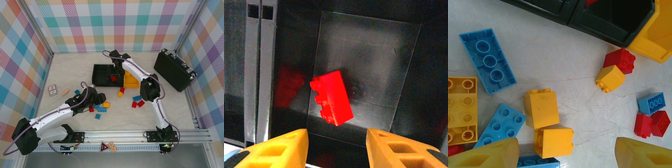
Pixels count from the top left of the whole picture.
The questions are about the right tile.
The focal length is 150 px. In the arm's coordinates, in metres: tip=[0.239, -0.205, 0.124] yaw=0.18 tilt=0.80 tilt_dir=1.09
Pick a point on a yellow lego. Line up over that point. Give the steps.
Yellow lego: pixel (610, 78)
Spot straight below the gripper: (520, 129)
Gap right in the image ≈ 0.131 m
Gap up in the image ≈ 0.074 m
Image right, in the arm's axes = (cos(yaw), sin(yaw)) = (cos(0.18), sin(0.18)) = (0.984, 0.179)
Image up, in the arm's axes = (-sin(yaw), cos(yaw)) = (-0.179, 0.984)
Move = gap right × image right + gap up × image up = 0.131 × (0.984, 0.179) + 0.074 × (-0.179, 0.984) = (0.116, 0.096) m
Target = tip + move = (0.239, -0.205) + (0.116, 0.096) = (0.355, -0.109) m
Length of the move = √(0.116² + 0.096²) = 0.151 m
Lined up to begin with (within 0.02 m)? 0.151 ≥ 0.02, so no
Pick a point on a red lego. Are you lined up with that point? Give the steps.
Red lego: pixel (620, 60)
Spot straight below the gripper: (520, 129)
Gap right in the image ≈ 0.139 m
Gap up in the image ≈ 0.100 m
Image right, in the arm's axes = (cos(yaw), sin(yaw)) = (cos(0.18), sin(0.18)) = (0.984, 0.179)
Image up, in the arm's axes = (-sin(yaw), cos(yaw)) = (-0.179, 0.984)
Move = gap right × image right + gap up × image up = 0.139 × (0.984, 0.179) + 0.100 × (-0.179, 0.984) = (0.119, 0.123) m
Target = tip + move = (0.239, -0.205) + (0.119, 0.123) = (0.358, -0.082) m
Length of the move = √(0.119² + 0.123²) = 0.171 m
Lined up (within 0.02 m)? 0.171 ≥ 0.02, so no
